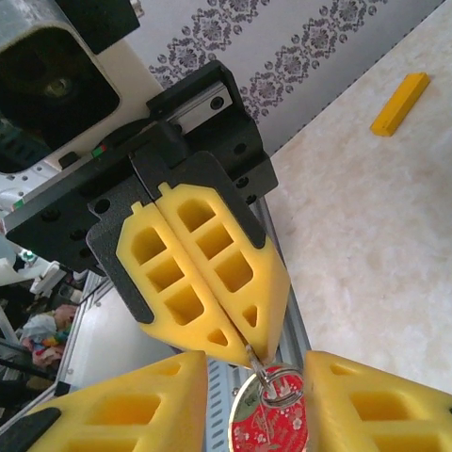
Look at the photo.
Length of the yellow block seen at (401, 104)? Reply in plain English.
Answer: Best guess, 3.7 in.
